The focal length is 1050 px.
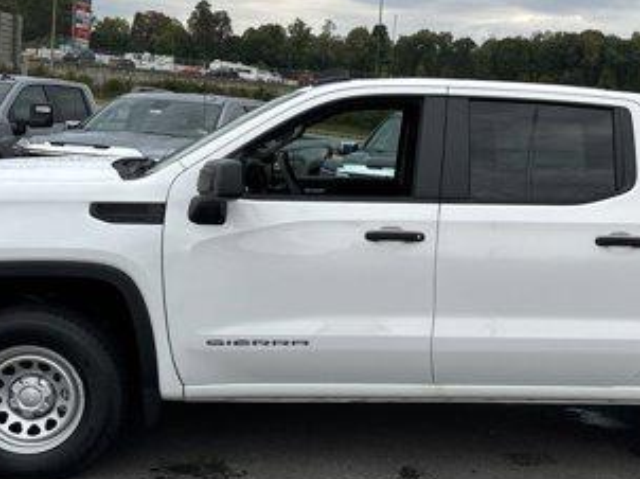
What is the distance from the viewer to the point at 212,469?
5.18 m

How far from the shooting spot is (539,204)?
478cm

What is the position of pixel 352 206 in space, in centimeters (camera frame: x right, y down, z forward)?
(15, -15, 478)

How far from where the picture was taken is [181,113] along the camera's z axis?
1210 centimetres

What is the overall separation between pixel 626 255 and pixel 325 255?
1.38 metres

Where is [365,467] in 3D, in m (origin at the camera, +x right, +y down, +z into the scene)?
(0.23, 1.13, 5.21)

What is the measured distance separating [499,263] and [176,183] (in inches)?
58.7

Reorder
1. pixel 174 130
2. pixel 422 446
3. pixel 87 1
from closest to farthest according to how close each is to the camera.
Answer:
pixel 422 446 < pixel 174 130 < pixel 87 1

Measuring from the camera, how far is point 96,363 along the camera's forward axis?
190 inches

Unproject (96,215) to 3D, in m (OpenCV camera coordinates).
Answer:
(-0.98, -0.11, 4.82)

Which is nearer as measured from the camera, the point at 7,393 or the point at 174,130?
the point at 7,393

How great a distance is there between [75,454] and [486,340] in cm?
192

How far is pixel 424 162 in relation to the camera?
193 inches

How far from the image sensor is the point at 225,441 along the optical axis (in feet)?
18.4

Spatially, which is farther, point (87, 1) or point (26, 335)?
point (87, 1)

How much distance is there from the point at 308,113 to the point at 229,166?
603 millimetres

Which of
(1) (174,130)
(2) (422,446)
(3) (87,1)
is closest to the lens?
(2) (422,446)

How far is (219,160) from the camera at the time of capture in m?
4.69

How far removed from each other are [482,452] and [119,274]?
2.08 meters

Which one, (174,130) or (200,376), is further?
(174,130)

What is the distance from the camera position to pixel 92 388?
4.86 meters

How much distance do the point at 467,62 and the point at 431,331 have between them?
54383mm

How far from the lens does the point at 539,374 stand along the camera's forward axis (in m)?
4.80
